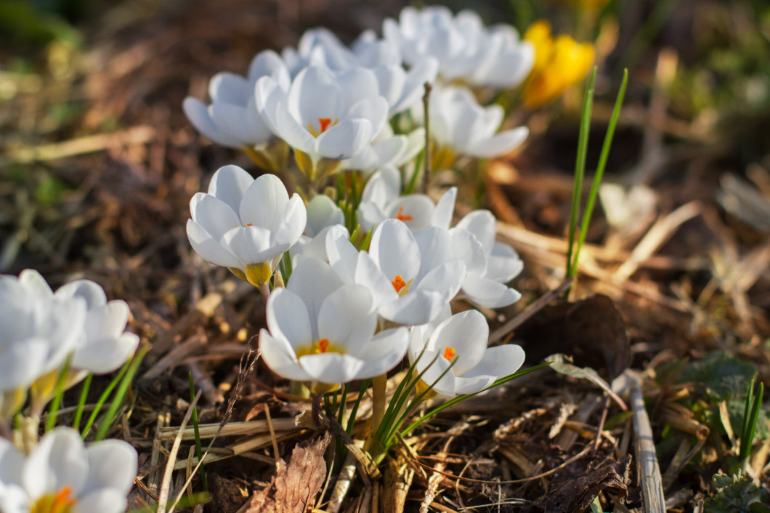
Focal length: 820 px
(1) depth from camera for the blade of grass near (x=580, y=168)
Solution: Around 12.8 in
(2) How far does the camera sit from the open crocus bloom near (x=325, y=330)?
Solution: Around 10.1 in
(3) Checking: how far is the surface at (x=94, y=316) from my camera right now?
Solution: Around 9.5 in
